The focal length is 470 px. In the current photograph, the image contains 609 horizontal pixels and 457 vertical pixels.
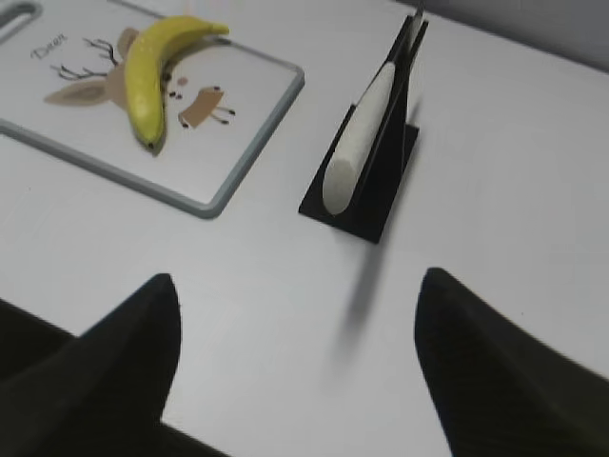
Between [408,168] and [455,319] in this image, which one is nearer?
[455,319]

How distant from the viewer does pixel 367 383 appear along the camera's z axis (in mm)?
343

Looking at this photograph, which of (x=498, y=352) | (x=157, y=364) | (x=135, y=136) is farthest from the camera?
(x=135, y=136)

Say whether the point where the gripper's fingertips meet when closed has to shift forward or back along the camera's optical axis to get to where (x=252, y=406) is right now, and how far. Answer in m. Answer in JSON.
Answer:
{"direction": "forward", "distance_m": 0.205}

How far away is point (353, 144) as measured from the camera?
0.27m

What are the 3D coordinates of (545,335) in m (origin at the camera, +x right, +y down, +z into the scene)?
(0.194, 0.101, 0.381)

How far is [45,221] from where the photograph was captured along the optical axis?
0.39 m

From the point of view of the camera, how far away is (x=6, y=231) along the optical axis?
0.38m

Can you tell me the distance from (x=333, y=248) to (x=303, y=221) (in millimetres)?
37

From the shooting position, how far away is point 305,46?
55.9 centimetres

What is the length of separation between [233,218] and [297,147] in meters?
0.11

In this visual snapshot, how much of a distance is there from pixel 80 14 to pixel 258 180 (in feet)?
1.01

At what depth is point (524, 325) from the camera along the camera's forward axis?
384 mm

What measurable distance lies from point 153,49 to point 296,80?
5.91 inches

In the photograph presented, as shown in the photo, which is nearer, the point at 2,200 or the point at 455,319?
the point at 455,319

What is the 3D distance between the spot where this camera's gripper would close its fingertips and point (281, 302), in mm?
256

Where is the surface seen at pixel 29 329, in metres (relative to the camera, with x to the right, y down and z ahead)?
(-0.198, 0.085, 0.337)

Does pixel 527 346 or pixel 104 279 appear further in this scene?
pixel 104 279

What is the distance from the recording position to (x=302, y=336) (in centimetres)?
35.8

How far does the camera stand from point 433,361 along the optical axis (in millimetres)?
111

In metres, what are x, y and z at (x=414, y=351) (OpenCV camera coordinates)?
(0.083, 0.108, 0.361)

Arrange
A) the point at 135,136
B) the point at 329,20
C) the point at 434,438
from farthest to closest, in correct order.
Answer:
the point at 329,20, the point at 135,136, the point at 434,438

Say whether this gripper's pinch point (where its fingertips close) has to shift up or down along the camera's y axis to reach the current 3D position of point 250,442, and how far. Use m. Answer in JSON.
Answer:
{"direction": "down", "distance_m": 0.128}

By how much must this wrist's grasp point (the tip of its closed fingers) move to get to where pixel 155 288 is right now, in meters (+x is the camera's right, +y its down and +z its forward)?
(-0.033, -0.008, -0.016)

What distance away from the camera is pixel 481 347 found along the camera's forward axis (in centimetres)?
8.6

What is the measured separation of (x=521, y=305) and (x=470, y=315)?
13.39 inches
